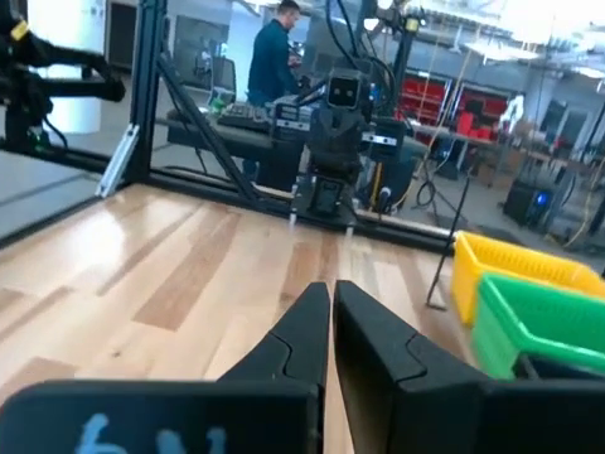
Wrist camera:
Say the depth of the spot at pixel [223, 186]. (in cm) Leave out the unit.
81.4
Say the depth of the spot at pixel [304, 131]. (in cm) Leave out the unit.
60.7
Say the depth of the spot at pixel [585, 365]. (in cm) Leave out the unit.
28.7
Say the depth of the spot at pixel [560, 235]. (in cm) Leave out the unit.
430.0
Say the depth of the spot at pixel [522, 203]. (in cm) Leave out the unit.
443.6
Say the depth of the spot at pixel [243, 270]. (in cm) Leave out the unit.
54.6
